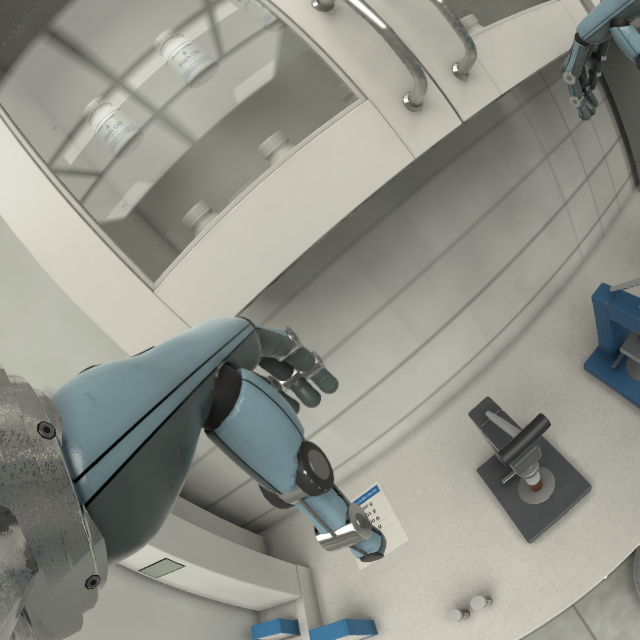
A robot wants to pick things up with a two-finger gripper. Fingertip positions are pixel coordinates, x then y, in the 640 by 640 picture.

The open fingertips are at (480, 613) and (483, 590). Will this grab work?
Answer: Yes

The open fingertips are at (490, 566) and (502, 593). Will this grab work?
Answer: No

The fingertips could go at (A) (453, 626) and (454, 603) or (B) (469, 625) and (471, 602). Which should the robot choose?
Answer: A

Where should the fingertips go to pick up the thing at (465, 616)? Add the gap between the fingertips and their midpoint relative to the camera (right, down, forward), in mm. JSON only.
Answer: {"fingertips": [[458, 626], [459, 603]], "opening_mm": 48, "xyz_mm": [257, 546, 364]}

